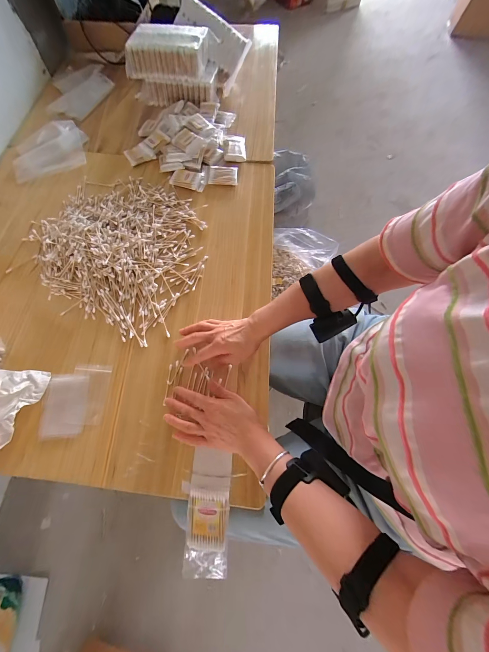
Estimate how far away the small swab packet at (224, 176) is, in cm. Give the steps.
Opposite edges: (207, 176), (237, 176)
Physical size ≈ 8.5 cm
Size in pixels = 237 - 207 = 30 px
Focal length ≈ 250 px
Depth = focal length × physical size / size in pixels = 250 × 8.5 / 30 = 70.8 cm
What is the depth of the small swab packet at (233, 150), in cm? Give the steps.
Opposite edges: (234, 135), (234, 163)
Physical size ≈ 8.1 cm
Size in pixels = 163 - 135 = 28 px
Depth = focal length × physical size / size in pixels = 250 × 8.1 / 28 = 72.3 cm
